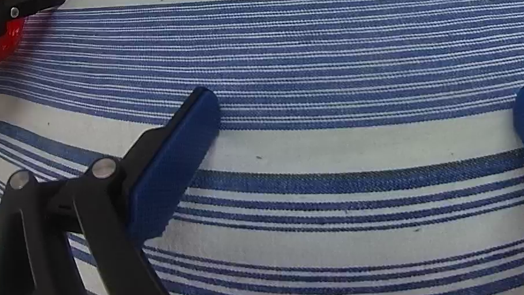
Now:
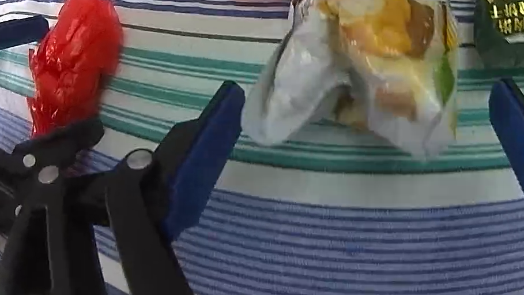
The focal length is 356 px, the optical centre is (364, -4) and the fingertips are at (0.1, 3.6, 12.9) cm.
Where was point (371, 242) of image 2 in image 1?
[327, 28]
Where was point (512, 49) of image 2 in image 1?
out of view
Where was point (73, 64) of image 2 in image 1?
out of view
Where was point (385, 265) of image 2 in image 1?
[344, 51]
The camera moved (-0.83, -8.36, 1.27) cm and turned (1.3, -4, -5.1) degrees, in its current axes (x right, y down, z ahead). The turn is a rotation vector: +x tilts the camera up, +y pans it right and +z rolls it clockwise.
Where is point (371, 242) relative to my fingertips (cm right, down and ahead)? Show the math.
Same point in image 1: (327, 28)
Lens distortion: too large to triangulate
Depth by eye ≈ 11.6 cm
Right of the camera ≈ 0.3 cm
Down from the camera ≈ 9.7 cm
Offset = (right, down, depth) − fingertips = (0.3, 9.7, 11.6) − (0.1, 3.6, 12.9) = (0.2, 6.1, -1.3) cm
Would the fingertips close on that exact spot? no
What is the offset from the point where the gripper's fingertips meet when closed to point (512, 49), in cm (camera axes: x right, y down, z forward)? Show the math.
Same point in image 1: out of view, so can't triangulate
Depth by eye ≈ 15.2 cm
Right of the camera ≈ 6.8 cm
Down from the camera ≈ 2.4 cm
Offset = (right, down, depth) − fingertips = (6.8, 2.4, 15.2) − (0.1, 3.6, 12.9) = (6.7, -1.2, 2.3) cm
Would the fingertips close on that exact spot? no
